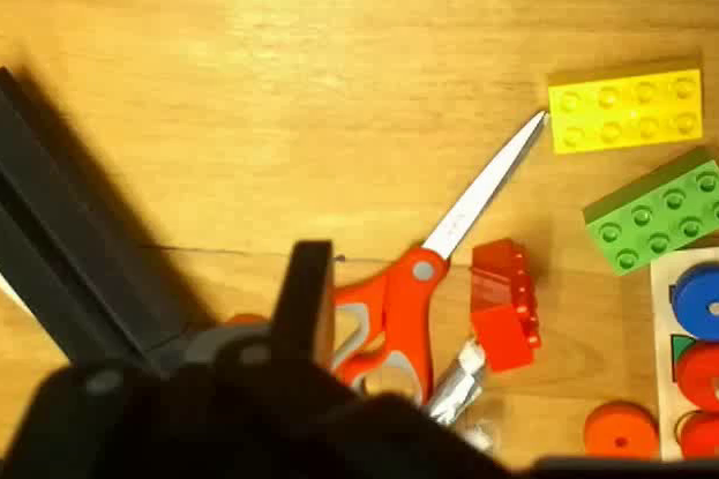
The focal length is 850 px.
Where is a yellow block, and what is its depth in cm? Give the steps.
Position in the image: (627, 111)
Edges: (549, 117), (701, 103)
Span in pixels = sqrt((701 - 549)^2 + (117 - 103)^2) = 153 px
Physical span: about 6.5 cm
Distance = focal length * physical span / span in pixels = 850 * 6.5 / 153 = 36.1 cm
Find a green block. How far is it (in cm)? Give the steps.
Position in the image: (664, 212)
Edges: (644, 176), (681, 247)
Span in pixels = sqrt((681 - 644)^2 + (247 - 176)^2) = 80 px
Physical span: about 3.7 cm
Distance = focal length * physical span / span in pixels = 850 * 3.7 / 80 = 39.3 cm
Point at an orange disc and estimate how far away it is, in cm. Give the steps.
Position in the image: (620, 429)
Edges: (583, 429), (658, 429)
Span in pixels = 658 - 583 = 75 px
Physical span: about 3.8 cm
Distance = focal length * physical span / span in pixels = 850 * 3.8 / 75 = 43.1 cm
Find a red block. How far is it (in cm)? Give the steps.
Position in the image: (502, 306)
Edges: (471, 309), (535, 302)
Span in pixels = sqrt((535 - 471)^2 + (309 - 302)^2) = 64 px
Physical span: about 2.9 cm
Distance = focal length * physical span / span in pixels = 850 * 2.9 / 64 = 38.5 cm
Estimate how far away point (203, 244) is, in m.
0.447
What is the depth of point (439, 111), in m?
0.401
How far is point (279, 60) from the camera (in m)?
0.405
